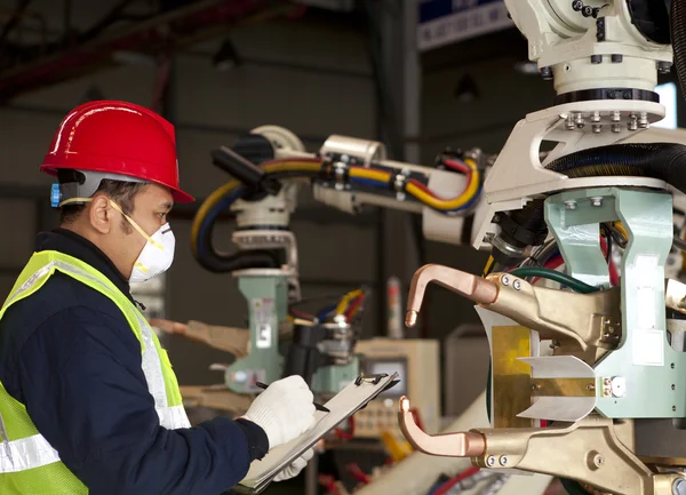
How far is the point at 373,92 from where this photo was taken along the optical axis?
1331cm

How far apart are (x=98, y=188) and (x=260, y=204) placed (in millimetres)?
2100

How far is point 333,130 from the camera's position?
512 inches

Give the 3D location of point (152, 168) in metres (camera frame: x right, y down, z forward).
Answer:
(-0.38, -0.16, 2.07)

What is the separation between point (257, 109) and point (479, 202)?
359 inches

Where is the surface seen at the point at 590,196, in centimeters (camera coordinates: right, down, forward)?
(48, -10, 200)

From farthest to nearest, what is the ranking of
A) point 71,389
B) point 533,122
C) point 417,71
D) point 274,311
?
point 417,71 → point 274,311 → point 533,122 → point 71,389

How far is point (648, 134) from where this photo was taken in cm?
245

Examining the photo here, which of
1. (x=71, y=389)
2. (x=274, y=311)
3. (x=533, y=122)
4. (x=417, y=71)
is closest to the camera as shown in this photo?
(x=71, y=389)

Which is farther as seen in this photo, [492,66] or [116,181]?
[492,66]

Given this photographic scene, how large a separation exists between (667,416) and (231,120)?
35.0 ft

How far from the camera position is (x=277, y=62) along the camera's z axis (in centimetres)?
1268

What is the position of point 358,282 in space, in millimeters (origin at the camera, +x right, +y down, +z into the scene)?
(192, 440, 12797)

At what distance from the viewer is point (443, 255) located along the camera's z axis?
1245 centimetres

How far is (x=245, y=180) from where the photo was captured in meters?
4.04

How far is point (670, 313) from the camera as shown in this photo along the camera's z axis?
213 centimetres

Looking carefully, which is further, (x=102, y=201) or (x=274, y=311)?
(x=274, y=311)

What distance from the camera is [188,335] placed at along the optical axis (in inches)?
183

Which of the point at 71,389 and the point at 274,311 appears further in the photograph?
the point at 274,311

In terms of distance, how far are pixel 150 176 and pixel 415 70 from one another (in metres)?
9.08

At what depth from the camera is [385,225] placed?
39.6ft

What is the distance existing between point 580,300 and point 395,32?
9.46 meters

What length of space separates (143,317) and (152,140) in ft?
1.18
